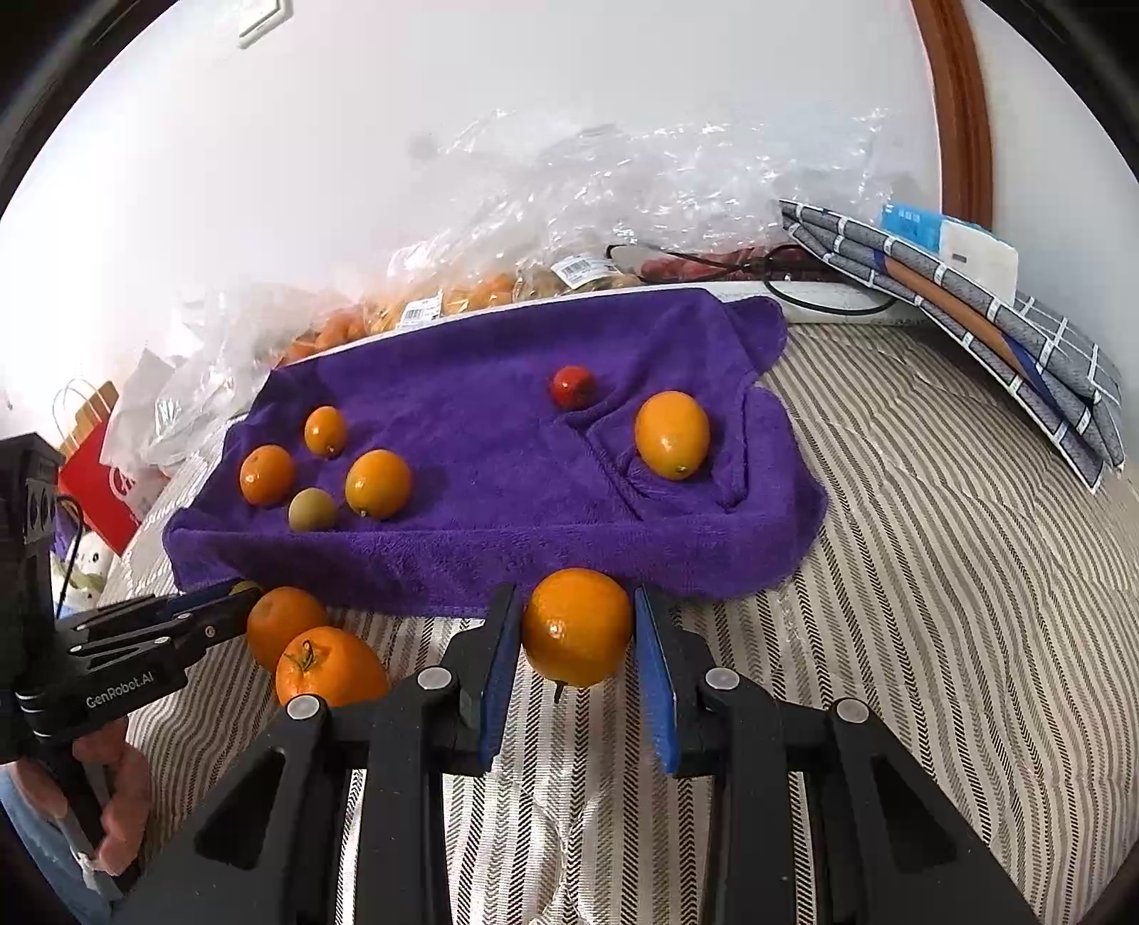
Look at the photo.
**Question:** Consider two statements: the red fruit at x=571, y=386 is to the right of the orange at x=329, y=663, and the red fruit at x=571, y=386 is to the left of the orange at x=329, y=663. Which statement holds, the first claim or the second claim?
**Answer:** The first claim

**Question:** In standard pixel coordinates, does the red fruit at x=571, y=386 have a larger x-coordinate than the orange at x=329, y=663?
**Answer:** Yes

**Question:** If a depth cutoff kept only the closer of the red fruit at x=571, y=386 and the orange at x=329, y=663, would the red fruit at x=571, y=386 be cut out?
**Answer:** Yes

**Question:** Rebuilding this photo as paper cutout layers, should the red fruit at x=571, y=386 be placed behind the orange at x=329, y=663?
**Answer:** Yes

